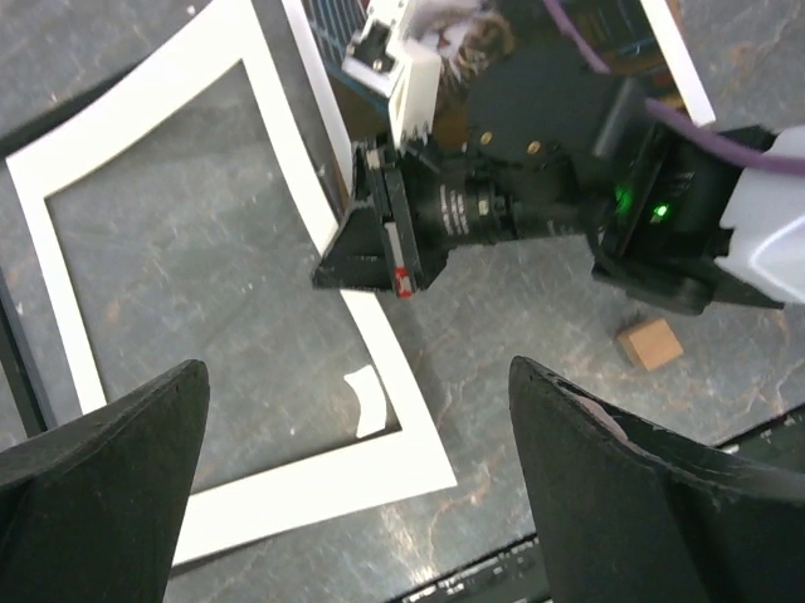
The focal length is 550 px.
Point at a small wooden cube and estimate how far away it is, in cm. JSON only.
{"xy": [649, 342], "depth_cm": 40.4}
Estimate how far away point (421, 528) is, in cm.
44.9
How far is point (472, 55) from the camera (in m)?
0.461
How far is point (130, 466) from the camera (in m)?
0.098
